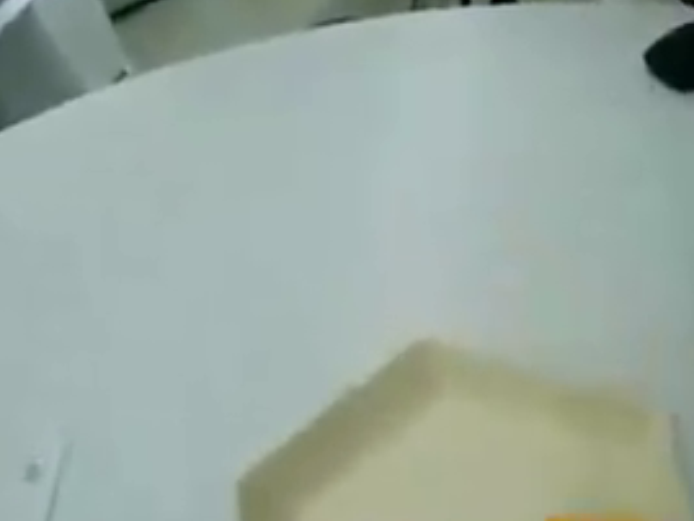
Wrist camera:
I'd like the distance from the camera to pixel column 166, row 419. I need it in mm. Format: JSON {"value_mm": 321}
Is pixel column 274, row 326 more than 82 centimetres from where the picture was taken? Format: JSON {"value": false}
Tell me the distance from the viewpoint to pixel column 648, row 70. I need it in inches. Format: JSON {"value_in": 14.4}
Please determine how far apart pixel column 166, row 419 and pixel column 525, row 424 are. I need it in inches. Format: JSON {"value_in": 8.5}
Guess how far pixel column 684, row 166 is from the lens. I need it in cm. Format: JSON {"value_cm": 30.1}
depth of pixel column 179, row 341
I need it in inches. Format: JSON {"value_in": 13.9}
